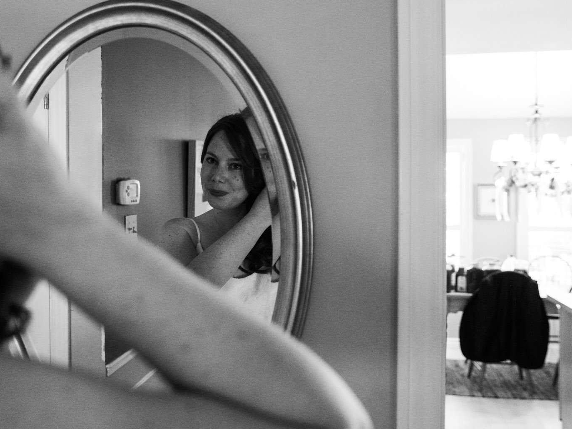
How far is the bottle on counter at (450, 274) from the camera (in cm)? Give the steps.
Edge pixels: (451, 255), (450, 292)
Physical span ≈ 31.1 cm
Span in pixels = √((451 - 450)² + (292 - 255)²) = 37 px
Focal length ≈ 630 px
Depth = focal length × physical span / span in pixels = 630 × 31.1 / 37 = 529.5 cm
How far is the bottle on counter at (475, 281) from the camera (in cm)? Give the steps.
Edge pixels: (474, 266), (474, 292)
Physical span ≈ 21.6 cm
Span in pixels = 292 - 266 = 26 px
Depth = focal length × physical span / span in pixels = 630 × 21.6 / 26 = 523.4 cm
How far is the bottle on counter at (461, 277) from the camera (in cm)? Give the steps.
Edge pixels: (461, 266), (461, 292)
Physical span ≈ 21.8 cm
Span in pixels = 292 - 266 = 26 px
Depth = focal length × physical span / span in pixels = 630 × 21.8 / 26 = 528.2 cm
